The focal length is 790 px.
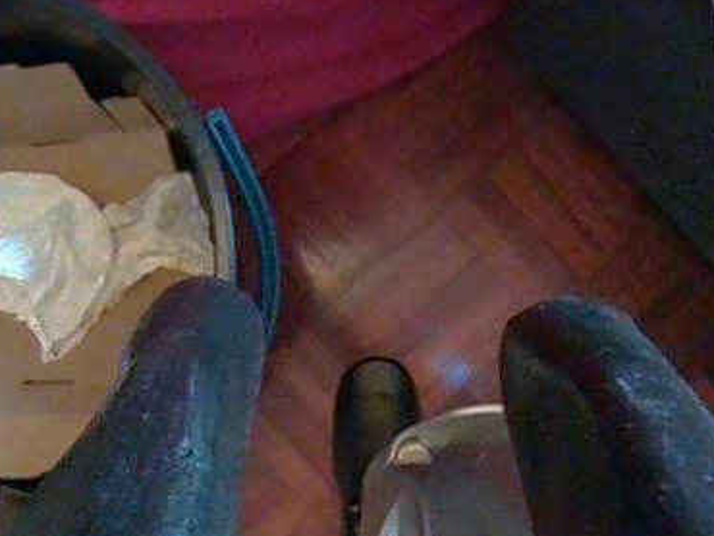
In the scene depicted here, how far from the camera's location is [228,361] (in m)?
0.082

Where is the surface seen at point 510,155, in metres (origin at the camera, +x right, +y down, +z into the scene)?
(0.129, -0.096, 0.669)

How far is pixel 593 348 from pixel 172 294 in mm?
50

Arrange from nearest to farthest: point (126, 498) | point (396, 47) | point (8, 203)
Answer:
point (126, 498), point (8, 203), point (396, 47)

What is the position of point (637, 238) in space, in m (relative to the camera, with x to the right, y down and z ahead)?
(0.236, -0.025, 0.666)

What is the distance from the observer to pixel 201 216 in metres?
0.511

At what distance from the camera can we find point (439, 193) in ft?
2.186

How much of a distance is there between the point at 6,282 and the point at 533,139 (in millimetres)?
433

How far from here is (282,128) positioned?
0.640m

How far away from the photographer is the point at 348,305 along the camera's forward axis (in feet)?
2.169

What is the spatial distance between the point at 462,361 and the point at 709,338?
0.686ft

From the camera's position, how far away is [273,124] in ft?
1.998

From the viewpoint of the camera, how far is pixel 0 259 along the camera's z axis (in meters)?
0.473

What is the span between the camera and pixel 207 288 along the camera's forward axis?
0.318ft

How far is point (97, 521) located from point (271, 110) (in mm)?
552

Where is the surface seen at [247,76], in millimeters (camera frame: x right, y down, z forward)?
(-75, -130, 528)

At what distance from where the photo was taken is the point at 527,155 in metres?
0.669

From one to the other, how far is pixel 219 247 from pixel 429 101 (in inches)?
12.68

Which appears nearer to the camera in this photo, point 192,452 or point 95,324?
point 192,452

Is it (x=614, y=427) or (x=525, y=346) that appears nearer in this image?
(x=614, y=427)

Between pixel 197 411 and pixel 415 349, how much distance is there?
0.596 meters

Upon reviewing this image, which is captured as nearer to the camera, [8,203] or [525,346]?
[525,346]

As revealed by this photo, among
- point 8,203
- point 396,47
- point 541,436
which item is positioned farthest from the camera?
point 396,47
